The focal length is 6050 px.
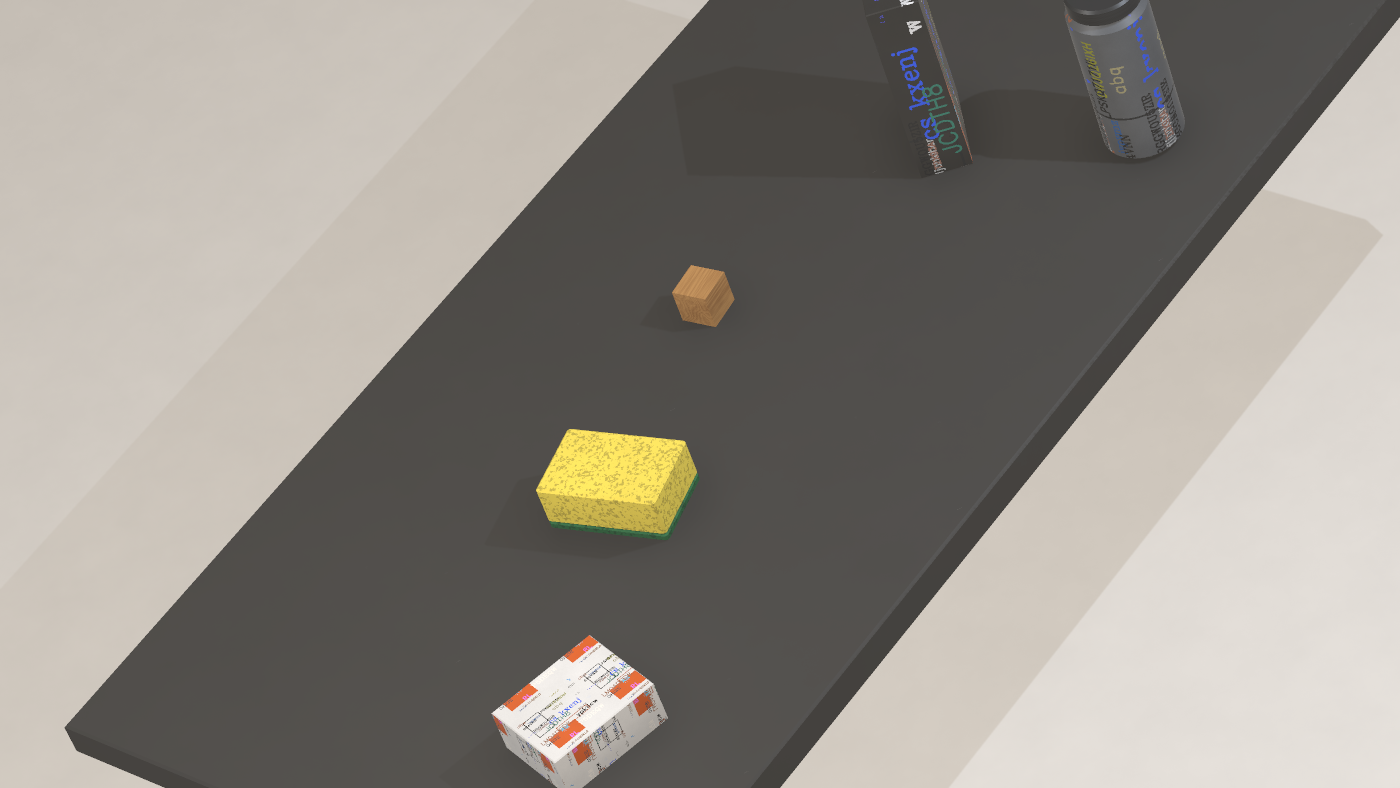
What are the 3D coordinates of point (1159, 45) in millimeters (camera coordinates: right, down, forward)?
(333, -253, 4388)

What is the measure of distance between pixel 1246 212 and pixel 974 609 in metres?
0.484

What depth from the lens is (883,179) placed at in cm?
450.5

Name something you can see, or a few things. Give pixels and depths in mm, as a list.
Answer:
- sponge (618,484): 4295 mm

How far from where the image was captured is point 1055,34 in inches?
179.73

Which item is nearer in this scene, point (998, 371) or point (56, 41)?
point (998, 371)

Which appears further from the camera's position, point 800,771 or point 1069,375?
point 800,771

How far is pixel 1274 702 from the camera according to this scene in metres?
4.867

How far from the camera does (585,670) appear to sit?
417.9 cm

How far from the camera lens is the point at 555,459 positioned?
14.209 feet

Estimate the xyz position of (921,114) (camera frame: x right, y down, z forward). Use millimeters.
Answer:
(163, -206, 4451)

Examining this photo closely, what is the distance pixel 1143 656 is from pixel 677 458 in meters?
0.763

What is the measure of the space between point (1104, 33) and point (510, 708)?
25.99 inches

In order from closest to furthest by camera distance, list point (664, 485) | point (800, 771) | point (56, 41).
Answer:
point (664, 485), point (800, 771), point (56, 41)

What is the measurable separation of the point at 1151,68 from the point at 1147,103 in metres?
0.029

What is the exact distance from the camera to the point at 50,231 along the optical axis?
570.6 centimetres

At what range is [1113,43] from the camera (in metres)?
4.356

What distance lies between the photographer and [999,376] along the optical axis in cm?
432.4
